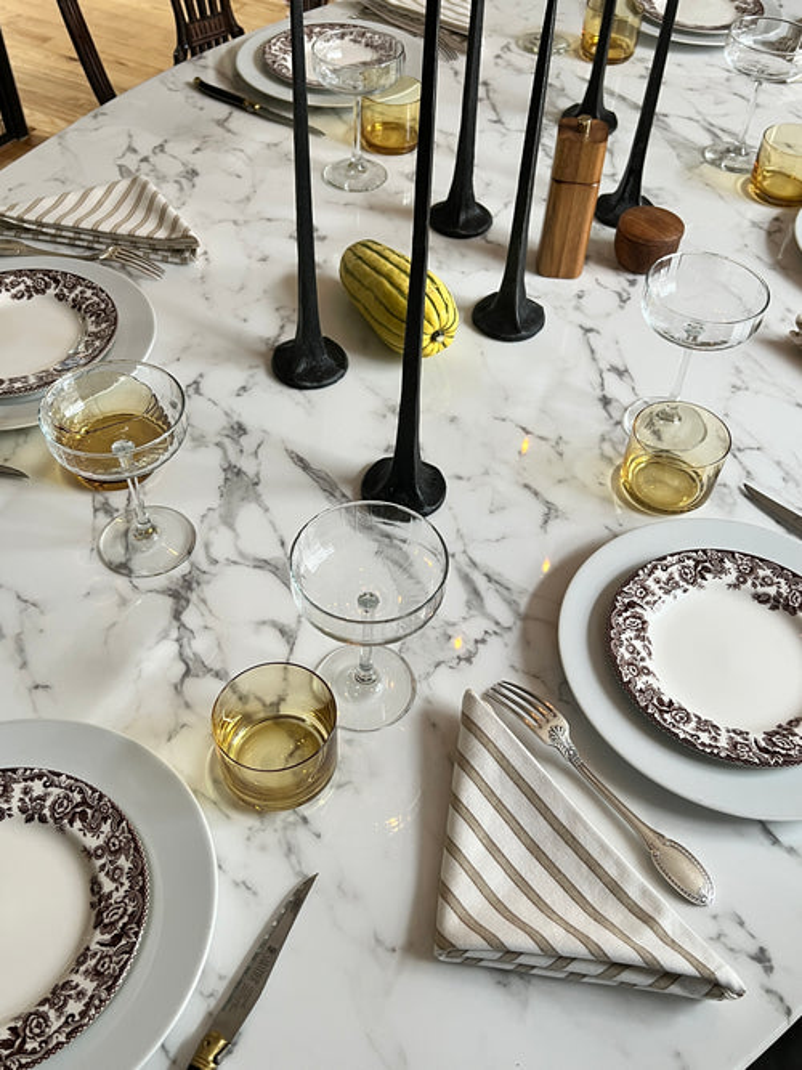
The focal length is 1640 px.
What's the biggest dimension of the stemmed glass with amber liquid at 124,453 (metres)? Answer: 0.15 metres
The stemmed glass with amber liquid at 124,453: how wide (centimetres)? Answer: 8 centimetres
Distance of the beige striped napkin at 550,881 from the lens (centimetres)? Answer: 95 centimetres
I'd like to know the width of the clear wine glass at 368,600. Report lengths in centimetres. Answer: 9 centimetres
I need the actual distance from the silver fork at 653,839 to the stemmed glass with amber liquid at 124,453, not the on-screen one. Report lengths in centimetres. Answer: 41 centimetres
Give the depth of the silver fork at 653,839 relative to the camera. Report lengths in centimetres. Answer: 97 centimetres
